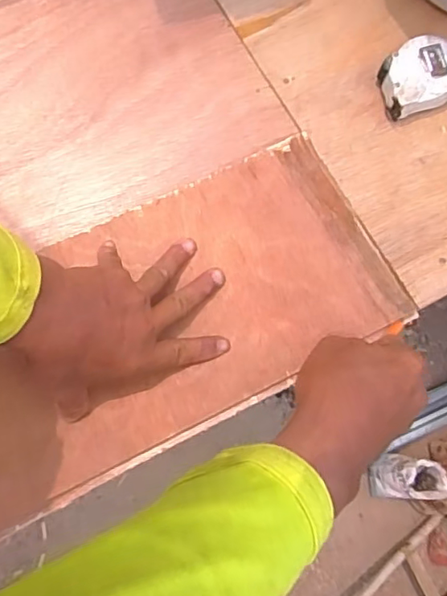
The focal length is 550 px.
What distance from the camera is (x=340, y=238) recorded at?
0.485 meters

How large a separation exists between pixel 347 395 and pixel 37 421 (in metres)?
0.242

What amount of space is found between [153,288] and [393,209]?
23.2cm

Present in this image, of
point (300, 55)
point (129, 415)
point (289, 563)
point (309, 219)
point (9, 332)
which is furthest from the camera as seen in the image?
point (300, 55)

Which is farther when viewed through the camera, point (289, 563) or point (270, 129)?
point (270, 129)

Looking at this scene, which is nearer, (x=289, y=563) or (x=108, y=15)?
(x=289, y=563)

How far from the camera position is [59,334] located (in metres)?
0.348

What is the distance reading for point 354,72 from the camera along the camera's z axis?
533 millimetres

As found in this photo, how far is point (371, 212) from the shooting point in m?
0.500

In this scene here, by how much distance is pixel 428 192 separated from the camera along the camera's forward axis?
50.6 cm

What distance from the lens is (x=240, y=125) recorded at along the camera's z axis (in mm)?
514

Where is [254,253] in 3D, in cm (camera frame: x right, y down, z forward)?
(2.6, -3.9, 47.8)

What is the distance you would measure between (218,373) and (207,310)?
5.2cm

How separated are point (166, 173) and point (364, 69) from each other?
0.733 feet

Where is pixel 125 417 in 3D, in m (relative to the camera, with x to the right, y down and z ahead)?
(-0.078, 0.093, 0.441)

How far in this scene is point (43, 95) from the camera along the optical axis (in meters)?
0.507

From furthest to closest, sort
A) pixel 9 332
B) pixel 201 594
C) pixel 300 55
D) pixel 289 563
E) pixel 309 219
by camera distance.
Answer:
pixel 300 55, pixel 309 219, pixel 9 332, pixel 289 563, pixel 201 594

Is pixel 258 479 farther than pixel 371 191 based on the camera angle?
No

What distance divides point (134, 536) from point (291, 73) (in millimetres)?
441

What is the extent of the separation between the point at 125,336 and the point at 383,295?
22.3cm

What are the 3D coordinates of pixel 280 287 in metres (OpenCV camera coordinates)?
(0.048, -0.010, 0.471)

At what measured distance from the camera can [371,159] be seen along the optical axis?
51.3 cm

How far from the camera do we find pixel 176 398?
44.6 cm
